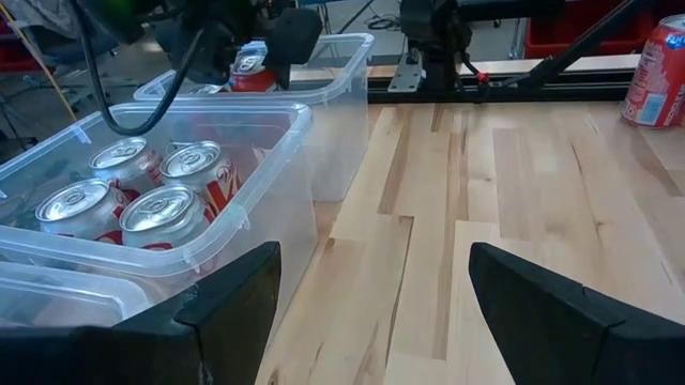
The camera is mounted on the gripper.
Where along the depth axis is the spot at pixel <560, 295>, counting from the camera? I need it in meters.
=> 0.070 meters
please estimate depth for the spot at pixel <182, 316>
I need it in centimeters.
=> 6.1 centimeters
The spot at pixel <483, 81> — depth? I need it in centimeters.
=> 56.4 centimeters
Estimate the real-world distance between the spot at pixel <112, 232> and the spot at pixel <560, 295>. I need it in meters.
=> 0.316 meters
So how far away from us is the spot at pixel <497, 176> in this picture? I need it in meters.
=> 0.417 meters
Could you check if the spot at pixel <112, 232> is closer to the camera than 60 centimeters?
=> yes
